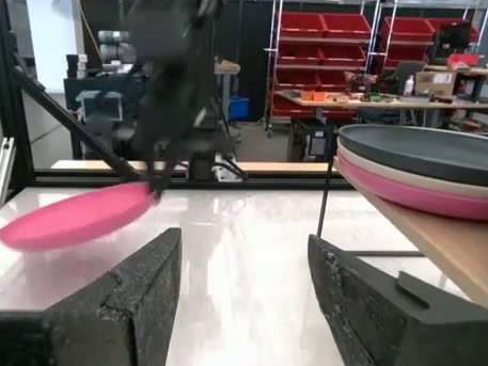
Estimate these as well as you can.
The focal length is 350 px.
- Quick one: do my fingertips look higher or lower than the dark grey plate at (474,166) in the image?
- The fingertips are lower in the image.
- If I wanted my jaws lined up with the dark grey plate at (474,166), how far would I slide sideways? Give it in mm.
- Just about 175 mm to the right.
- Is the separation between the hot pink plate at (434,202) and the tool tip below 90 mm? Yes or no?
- no
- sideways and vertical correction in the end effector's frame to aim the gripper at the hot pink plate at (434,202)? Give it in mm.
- Shift 161 mm to the right and 51 mm down.
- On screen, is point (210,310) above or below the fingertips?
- Point (210,310) appears below the fingertips in the 2D image.
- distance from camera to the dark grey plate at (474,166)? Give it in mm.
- Roughly 237 mm from the viewpoint.
